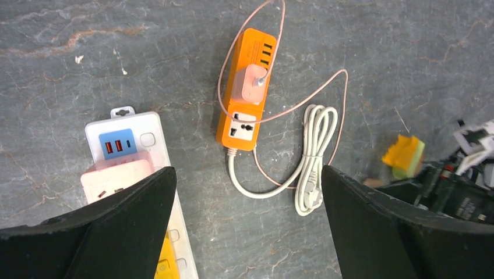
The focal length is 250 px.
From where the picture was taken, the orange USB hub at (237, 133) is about 13 in away.
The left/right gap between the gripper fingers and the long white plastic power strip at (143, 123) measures 5 in to the left.
